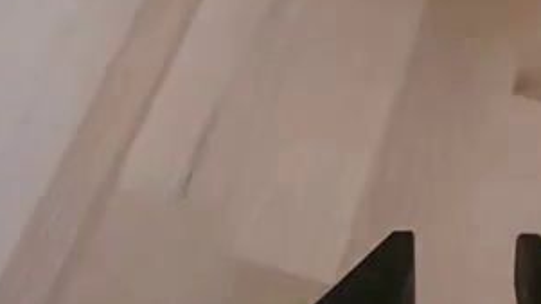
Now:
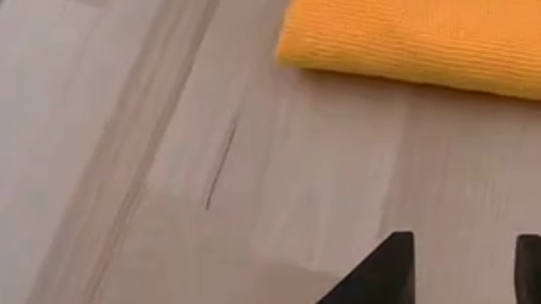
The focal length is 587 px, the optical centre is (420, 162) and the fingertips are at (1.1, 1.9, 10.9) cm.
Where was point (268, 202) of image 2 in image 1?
[244, 194]
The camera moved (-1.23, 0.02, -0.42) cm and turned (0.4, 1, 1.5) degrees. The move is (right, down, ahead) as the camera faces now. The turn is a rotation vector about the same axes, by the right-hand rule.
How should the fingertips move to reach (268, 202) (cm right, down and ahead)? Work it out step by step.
Match in image 1: (244, 194)
Lens distortion: small
With the camera's turn undone = (244, 194) rotated by (-0.4, -1, -1.5) degrees = (234, 203)
Disparity in x = 234 - 268 = -34 px
Pixels from centre = 234 - 420 = -186 px
Depth = (focal length * move right - pixels from centre * move ahead) / disparity = (587 * (-1.23) - (-186) * (-0.42)) / (-34) = (-722.01 - 78.12) / (-34) = -800.13 / (-34) = 23.5 cm
Right of the camera = (x - centre x) * depth / focal length = (268 - 420) * 23.5 / 587 = -6.1 cm
Down from the camera = (y - centre y) * depth / focal length = (202 - 162) * 23.5 / 587 = 1.6 cm
Offset = (right, down, depth) - fingertips = (-6.1, 1.6, 23.5) - (1.1, 1.9, 10.9) = (-7.2, -0.3, 12.6) cm
Is that point where the fingertips would close? no
